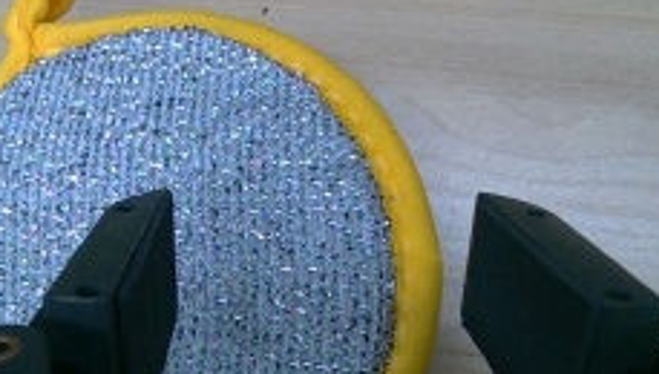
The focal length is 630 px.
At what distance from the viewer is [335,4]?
0.547 ft

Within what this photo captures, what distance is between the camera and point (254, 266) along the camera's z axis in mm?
112

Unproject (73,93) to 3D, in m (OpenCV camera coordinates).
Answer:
(-0.053, -0.019, 0.126)

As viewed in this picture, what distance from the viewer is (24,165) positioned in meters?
0.12

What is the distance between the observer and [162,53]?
130 millimetres

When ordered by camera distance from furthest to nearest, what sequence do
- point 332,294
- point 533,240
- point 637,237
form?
point 637,237
point 332,294
point 533,240

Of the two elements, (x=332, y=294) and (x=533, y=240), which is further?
(x=332, y=294)

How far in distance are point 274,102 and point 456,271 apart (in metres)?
0.06

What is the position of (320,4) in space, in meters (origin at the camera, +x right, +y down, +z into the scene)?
(-0.003, -0.048, 0.167)

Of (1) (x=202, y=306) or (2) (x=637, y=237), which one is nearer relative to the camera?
(1) (x=202, y=306)

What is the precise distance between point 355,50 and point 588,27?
5.6cm

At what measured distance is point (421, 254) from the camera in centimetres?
11.8

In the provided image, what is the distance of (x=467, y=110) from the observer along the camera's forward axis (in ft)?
0.51

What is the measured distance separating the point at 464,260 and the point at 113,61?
0.09m

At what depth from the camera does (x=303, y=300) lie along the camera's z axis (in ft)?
0.36

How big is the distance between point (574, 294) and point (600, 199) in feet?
0.25

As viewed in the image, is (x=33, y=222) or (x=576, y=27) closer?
(x=33, y=222)

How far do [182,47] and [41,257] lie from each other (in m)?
0.05

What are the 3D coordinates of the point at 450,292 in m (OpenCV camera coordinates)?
(0.026, 0.023, 0.140)

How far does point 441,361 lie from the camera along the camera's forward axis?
5.32 inches

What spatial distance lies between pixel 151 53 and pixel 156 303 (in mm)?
66

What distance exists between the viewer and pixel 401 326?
113mm

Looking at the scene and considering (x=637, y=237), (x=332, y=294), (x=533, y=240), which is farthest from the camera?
(x=637, y=237)
